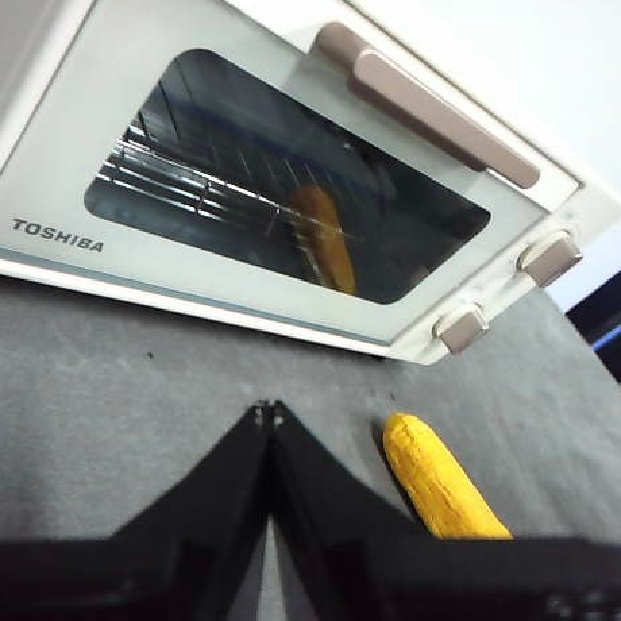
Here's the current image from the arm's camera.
A caption banner slides in from one edge of the photo. From which edge, top or bottom, must it come to cover the bar handle before the corn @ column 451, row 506?
top
In normalised coordinates running from -1 at the left edge to +1 at the right edge, is the corn's horizontal coordinate positive or negative?
positive
At a constant speed, which of the bar handle or the corn would the camera reach sooner if heading straight for it?
the bar handle
Suppose scene points in front of the lens get negative z values. Which object's z is the minimum of the two, the bar handle or the corn?
the corn
If the image is covered over from the bottom upward, is the corn hidden before the bar handle?
yes
Quick one, camera's view: which side of the corn is farther from the gripper, left or right?
right
